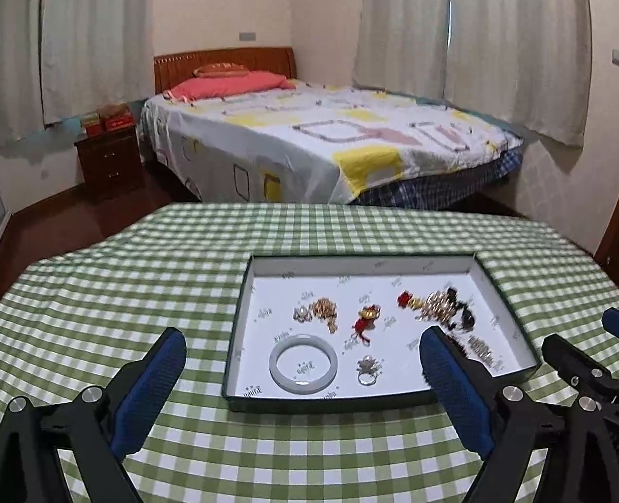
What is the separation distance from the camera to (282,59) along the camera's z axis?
2.50 meters

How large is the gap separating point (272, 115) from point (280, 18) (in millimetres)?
2151

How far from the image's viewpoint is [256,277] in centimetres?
41.1

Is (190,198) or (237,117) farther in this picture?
(190,198)

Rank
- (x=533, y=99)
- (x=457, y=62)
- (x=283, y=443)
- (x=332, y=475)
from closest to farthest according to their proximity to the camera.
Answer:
(x=332, y=475) < (x=283, y=443) < (x=533, y=99) < (x=457, y=62)

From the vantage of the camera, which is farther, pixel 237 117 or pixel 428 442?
pixel 237 117

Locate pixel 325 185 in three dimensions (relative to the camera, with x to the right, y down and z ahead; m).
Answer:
(0.036, -0.144, 0.651)

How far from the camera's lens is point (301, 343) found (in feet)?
1.05

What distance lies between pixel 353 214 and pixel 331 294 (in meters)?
0.26

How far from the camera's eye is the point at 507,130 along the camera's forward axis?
1368mm

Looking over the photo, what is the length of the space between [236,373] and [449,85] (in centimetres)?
197.5

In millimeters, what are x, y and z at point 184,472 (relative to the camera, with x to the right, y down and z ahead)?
(-106, 191, 193)

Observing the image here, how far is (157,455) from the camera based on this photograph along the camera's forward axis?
0.20m

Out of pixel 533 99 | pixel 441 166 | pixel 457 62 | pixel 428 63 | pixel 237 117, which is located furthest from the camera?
pixel 428 63

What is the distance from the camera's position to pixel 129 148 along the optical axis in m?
1.75

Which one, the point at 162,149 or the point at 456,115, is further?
the point at 162,149

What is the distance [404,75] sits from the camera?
1.72 meters

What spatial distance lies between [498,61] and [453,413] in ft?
6.14

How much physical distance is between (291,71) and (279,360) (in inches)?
117.67

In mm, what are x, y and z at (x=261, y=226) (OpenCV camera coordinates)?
(-90, -46, 558)

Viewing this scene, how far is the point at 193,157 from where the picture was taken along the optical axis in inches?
49.06

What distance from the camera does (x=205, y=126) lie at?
108.5cm

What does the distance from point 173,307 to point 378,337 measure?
0.26 m
